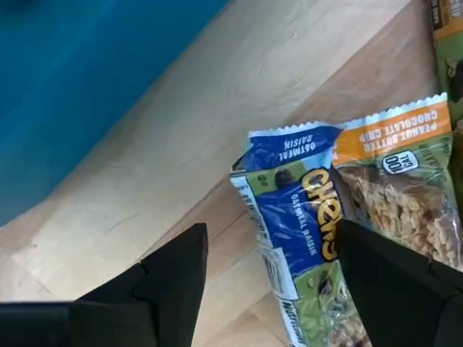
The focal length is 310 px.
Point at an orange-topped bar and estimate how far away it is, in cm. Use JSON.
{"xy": [398, 178], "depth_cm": 10.1}
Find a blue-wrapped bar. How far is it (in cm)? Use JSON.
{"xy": [297, 217], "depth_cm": 9.6}
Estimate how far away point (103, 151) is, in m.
0.11
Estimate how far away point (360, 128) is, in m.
0.10
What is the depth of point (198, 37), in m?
0.10
